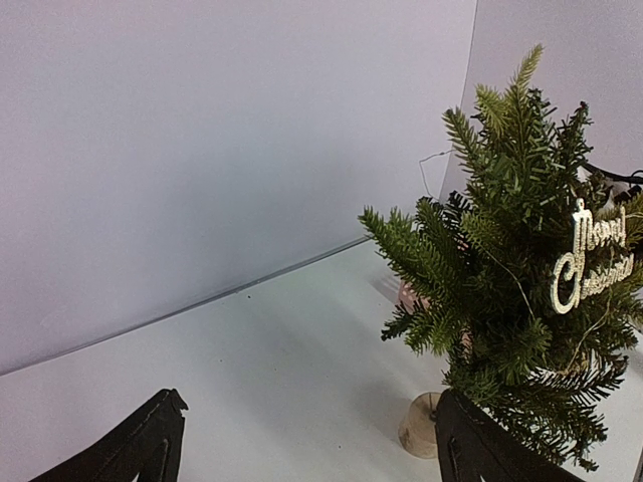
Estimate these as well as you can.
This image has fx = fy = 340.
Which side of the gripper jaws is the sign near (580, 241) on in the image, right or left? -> Right
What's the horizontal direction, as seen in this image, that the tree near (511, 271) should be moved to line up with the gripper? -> Left
